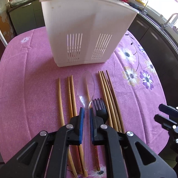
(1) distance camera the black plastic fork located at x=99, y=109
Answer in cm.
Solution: Roughly 16.4 centimeters.
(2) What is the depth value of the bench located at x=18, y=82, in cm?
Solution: 15.6 centimeters, roughly.
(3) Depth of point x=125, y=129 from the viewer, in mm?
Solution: I'd say 166 millimeters.
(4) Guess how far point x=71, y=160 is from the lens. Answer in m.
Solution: I'd say 0.124 meters.
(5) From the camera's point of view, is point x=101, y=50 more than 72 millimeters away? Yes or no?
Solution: yes
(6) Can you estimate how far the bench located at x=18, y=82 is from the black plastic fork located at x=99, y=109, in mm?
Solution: The distance is about 207 millimeters.
